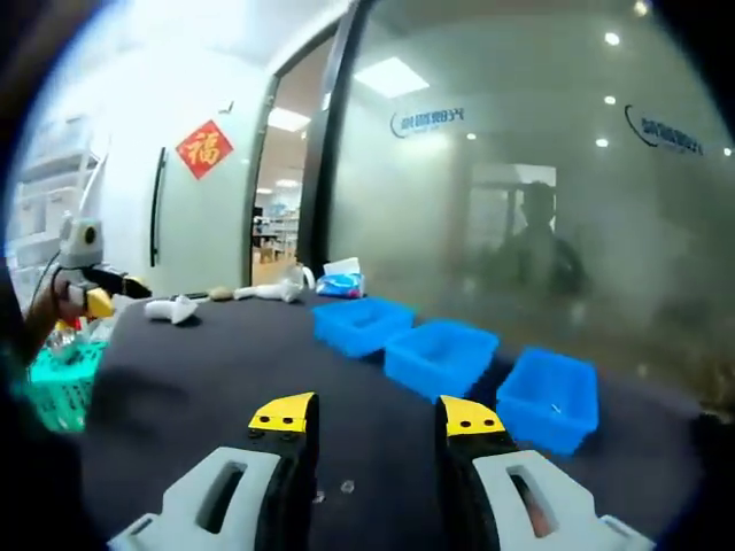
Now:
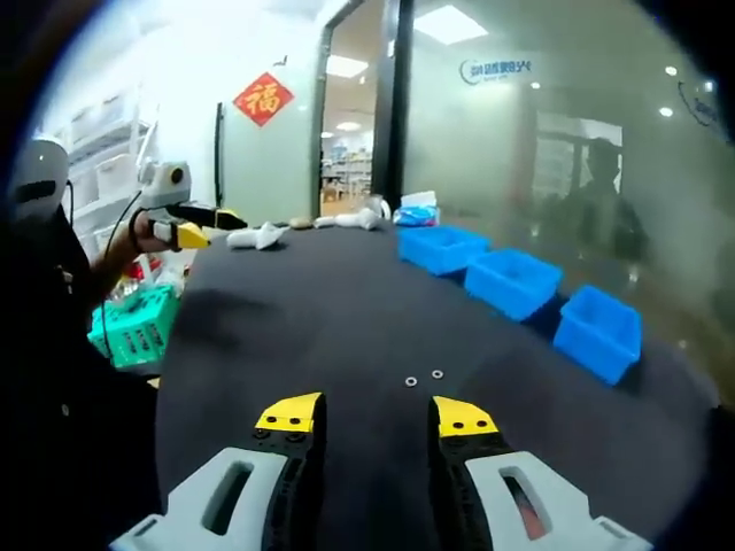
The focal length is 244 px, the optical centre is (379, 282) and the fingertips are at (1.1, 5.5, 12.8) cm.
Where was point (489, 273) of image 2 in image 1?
[411, 358]
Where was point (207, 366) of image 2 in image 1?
[122, 449]
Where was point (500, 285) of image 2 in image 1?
[423, 370]
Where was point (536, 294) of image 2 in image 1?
[468, 372]
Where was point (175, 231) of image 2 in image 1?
[85, 296]
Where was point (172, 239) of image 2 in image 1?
[84, 305]
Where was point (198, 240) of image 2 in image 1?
[105, 309]
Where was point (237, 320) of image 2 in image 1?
[145, 406]
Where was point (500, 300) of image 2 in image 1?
[424, 386]
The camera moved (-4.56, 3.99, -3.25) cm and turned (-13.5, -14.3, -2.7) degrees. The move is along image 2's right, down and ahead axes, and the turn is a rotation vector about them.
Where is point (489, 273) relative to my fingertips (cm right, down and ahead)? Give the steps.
In image 1: (411, 358)
Lens distortion: too large to triangulate
Depth by eye ≈ 31.1 cm
Right of the camera ≈ 15.2 cm
Down from the camera ≈ -1.2 cm
Offset = (right, down, depth) - fingertips = (15.2, -1.2, 31.1) - (1.1, 5.5, 12.8) = (14.1, -6.7, 18.3) cm
Is that point where the fingertips would close? no
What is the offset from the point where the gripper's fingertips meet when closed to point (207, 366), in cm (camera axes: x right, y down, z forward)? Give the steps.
In image 1: (122, 449)
Lens distortion: too large to triangulate
Depth by eye ≈ 18.4 cm
Right of the camera ≈ -16.8 cm
Down from the camera ≈ 8.2 cm
Offset = (right, down, depth) - fingertips = (-16.8, 8.2, 18.4) - (1.1, 5.5, 12.8) = (-17.9, 2.7, 5.6) cm
Is that point where the fingertips would close? no
